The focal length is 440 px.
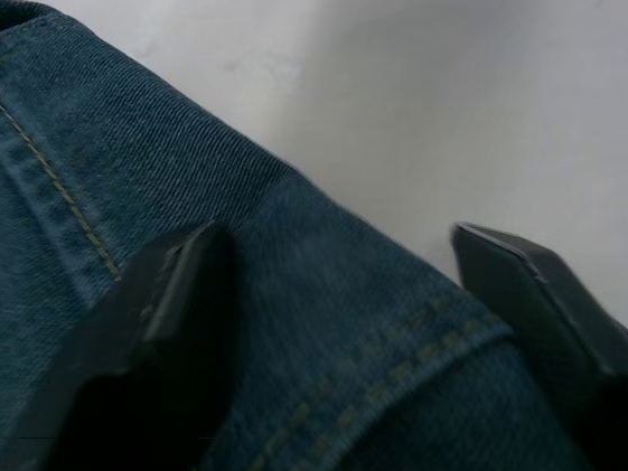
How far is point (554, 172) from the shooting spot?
112 millimetres

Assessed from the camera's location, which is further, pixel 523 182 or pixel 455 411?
pixel 523 182

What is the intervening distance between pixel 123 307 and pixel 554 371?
0.06 m

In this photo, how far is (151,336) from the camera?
0.183 ft

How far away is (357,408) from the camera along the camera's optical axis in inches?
2.40

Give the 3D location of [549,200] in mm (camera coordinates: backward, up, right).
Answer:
(-108, 8, 57)

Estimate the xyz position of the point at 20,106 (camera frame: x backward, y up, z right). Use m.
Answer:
(-0.108, 0.032, -0.074)

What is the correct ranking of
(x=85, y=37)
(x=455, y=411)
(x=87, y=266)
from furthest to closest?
1. (x=85, y=37)
2. (x=87, y=266)
3. (x=455, y=411)

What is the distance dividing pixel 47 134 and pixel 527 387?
0.11 m

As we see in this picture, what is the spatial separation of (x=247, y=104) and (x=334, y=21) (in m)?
0.05

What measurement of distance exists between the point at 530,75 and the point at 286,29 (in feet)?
0.27

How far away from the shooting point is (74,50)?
11.7 centimetres

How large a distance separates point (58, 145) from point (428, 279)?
89mm

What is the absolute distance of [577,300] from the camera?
63 millimetres

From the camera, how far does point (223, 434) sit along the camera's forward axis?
67 millimetres

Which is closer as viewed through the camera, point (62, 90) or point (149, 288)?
point (149, 288)

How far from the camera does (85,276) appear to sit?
0.284 feet

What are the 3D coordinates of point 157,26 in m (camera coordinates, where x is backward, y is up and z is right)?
(-0.171, 0.083, -0.062)

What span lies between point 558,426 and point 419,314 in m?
0.02

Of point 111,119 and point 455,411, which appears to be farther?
point 111,119

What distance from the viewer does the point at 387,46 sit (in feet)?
0.48

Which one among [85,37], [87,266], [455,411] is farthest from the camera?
[85,37]

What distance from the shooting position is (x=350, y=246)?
0.08 metres
